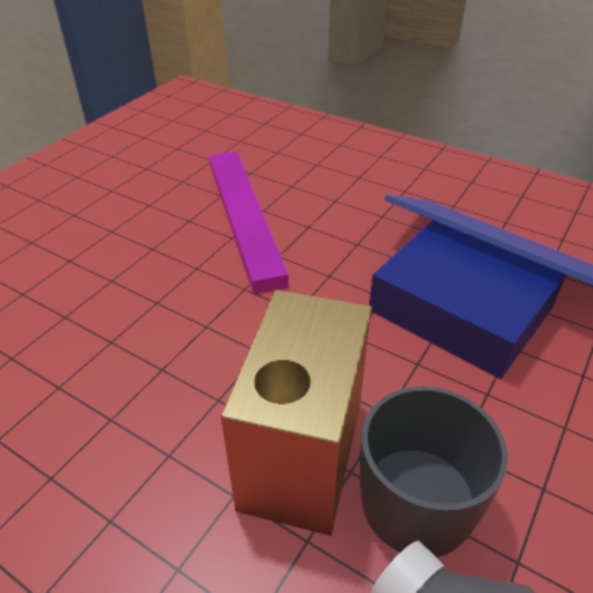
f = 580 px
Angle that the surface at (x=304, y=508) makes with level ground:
90°
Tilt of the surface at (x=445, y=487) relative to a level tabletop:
0°
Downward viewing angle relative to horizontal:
43°
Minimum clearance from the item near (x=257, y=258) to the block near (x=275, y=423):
8 cm
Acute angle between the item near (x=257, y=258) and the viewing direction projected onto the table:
16°
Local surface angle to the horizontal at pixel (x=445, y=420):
87°
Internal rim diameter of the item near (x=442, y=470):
6 cm
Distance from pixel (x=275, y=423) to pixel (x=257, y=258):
20 cm
